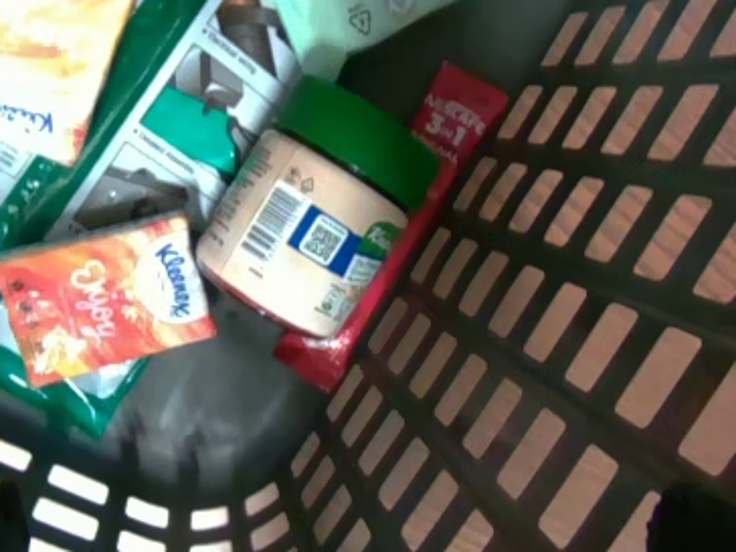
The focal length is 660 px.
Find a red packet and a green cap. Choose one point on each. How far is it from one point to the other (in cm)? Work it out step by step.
Red packet: pixel (464, 106), depth ≈ 29.4 cm
Green cap: pixel (338, 122), depth ≈ 23.3 cm
Offset in the image plane ≈ 6.1 cm
Depth offset = 29.4 − 23.3 = 6.1 cm
Total distance = √(offset in the image plane² + depth offset²) = √(6.1² + 6.1²) = 8.6 cm
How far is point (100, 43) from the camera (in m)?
0.24
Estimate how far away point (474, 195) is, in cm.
28.3
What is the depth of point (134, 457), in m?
0.30
